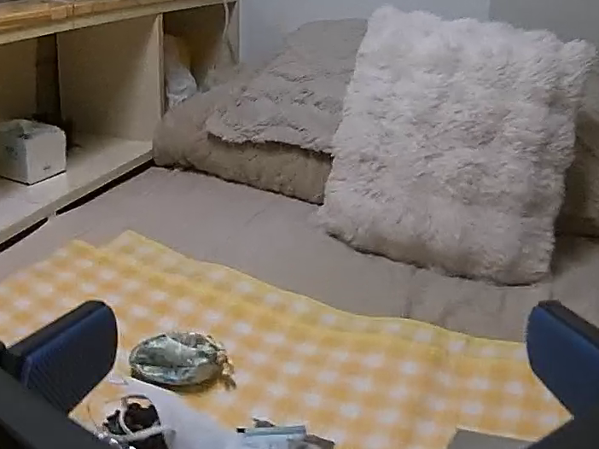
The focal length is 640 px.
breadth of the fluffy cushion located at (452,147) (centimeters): 34.2
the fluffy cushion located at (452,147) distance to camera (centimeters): 86.4
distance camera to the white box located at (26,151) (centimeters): 91.7
